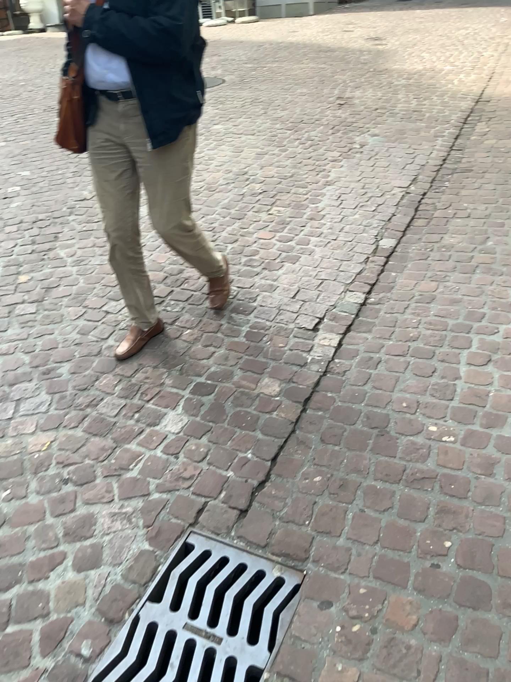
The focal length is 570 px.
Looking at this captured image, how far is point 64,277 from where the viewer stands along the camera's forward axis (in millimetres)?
2967

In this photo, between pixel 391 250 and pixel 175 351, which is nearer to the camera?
pixel 175 351

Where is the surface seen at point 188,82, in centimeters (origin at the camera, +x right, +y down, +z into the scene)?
(-22, -86, 194)

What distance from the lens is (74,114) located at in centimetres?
208

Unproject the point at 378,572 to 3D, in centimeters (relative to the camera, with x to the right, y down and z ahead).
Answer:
(32, 62, 148)

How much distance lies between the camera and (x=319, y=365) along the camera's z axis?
88.3 inches

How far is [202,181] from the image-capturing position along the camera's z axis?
13.0 feet

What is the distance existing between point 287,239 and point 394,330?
39.8 inches

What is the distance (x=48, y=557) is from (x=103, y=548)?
6.1 inches

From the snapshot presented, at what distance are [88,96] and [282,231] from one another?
144 centimetres

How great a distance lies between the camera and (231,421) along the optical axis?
2.02 metres

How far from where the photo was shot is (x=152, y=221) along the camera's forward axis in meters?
2.21

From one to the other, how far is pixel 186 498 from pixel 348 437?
1.88 feet

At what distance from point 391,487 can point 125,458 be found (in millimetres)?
869

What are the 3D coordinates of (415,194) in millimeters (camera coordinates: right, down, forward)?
(1011, -874, 3557)

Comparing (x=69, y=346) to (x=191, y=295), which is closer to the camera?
(x=69, y=346)

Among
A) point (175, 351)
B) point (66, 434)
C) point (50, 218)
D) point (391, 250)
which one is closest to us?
point (66, 434)

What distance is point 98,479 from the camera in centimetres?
182

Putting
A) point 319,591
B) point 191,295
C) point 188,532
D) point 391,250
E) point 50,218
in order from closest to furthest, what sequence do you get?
point 319,591 < point 188,532 < point 191,295 < point 391,250 < point 50,218

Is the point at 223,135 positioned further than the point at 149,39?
Yes

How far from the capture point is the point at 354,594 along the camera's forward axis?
1444 millimetres

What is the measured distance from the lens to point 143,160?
6.78 ft

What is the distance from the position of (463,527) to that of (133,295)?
4.99 ft
